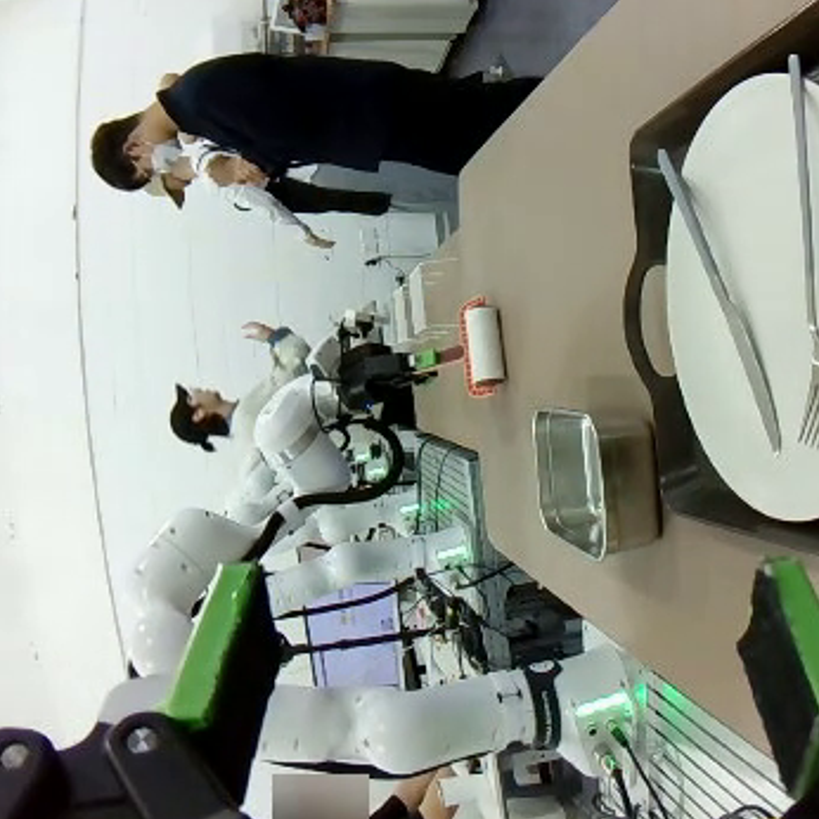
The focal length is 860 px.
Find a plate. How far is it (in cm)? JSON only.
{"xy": [739, 166], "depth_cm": 51.3}
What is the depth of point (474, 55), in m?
4.350
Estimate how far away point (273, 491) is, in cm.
129.6
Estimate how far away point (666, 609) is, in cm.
71.6
